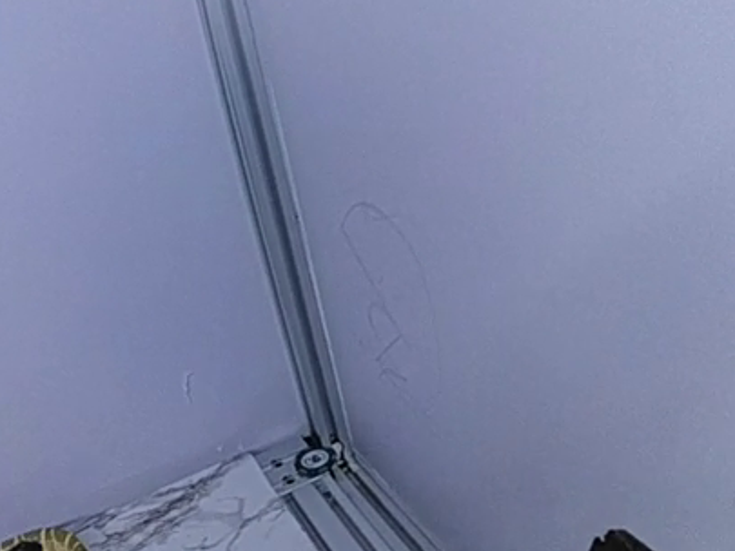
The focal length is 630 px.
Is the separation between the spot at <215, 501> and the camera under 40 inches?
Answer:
yes
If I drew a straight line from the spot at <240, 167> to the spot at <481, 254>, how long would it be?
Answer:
~10.4 inches
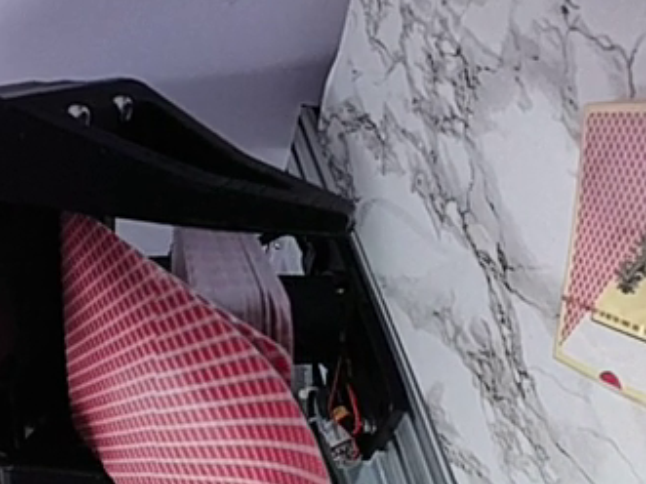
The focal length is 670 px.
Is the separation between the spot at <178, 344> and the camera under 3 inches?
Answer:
no
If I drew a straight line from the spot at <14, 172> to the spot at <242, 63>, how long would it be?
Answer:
~18.4 inches
